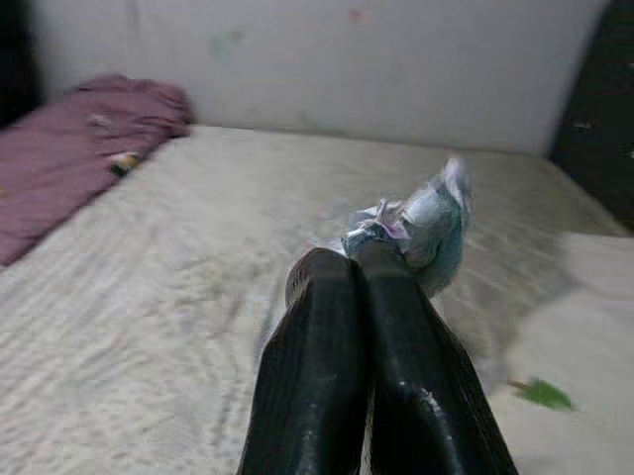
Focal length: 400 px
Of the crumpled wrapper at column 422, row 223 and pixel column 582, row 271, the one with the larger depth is pixel column 582, row 271.
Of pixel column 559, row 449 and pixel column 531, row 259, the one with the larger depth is pixel column 531, row 259.
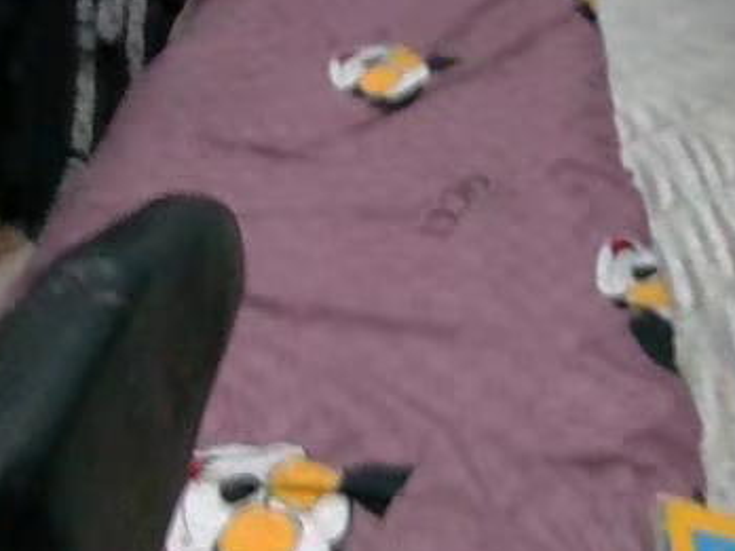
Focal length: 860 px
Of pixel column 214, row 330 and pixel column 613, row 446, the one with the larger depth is pixel column 613, row 446.
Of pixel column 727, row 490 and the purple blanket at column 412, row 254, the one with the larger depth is the purple blanket at column 412, row 254.
